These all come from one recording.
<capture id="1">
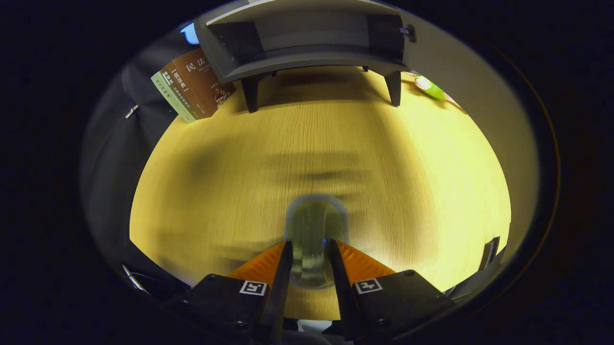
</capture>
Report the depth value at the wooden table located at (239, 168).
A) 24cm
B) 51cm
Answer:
A
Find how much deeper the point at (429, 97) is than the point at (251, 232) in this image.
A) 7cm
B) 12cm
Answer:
B
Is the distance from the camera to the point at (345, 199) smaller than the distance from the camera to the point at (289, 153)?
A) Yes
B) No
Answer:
A
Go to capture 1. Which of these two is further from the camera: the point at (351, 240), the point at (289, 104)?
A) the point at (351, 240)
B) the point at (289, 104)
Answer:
B
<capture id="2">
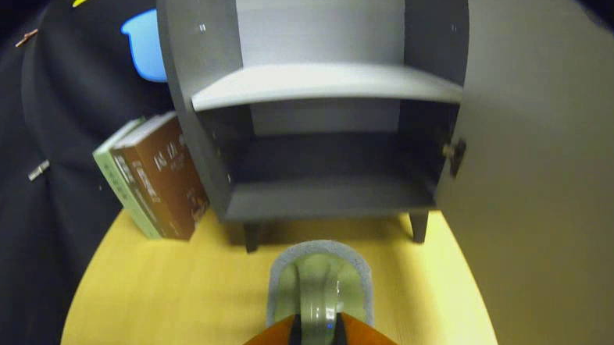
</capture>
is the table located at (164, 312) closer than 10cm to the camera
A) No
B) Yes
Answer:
A
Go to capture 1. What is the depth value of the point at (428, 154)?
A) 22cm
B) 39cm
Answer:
A
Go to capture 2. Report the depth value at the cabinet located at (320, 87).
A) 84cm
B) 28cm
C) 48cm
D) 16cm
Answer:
B
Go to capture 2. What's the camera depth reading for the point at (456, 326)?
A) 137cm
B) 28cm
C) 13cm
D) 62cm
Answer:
B
